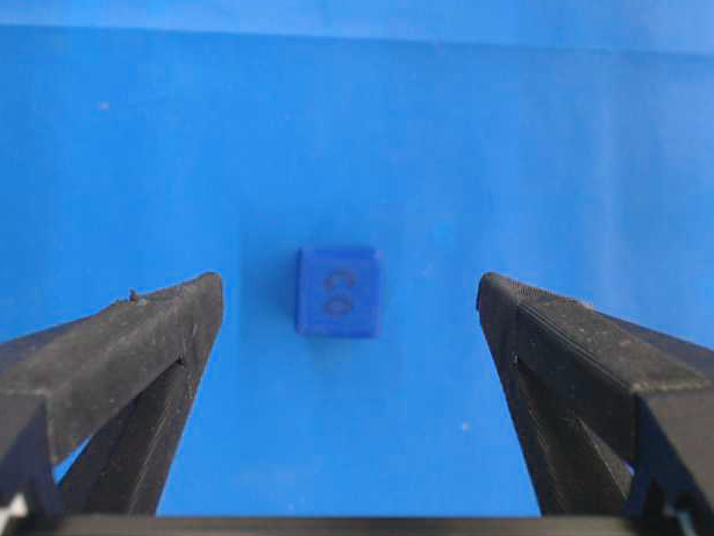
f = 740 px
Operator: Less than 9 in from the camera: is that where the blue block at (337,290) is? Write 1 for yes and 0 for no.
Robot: 0
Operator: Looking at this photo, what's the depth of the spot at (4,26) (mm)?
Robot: 352 mm
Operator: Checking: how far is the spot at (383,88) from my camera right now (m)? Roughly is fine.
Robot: 0.36 m
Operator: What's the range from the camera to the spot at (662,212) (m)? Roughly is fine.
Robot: 0.37 m
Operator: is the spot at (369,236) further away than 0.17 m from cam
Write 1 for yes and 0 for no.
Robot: 1
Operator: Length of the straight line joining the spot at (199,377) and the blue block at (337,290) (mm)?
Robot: 165 mm
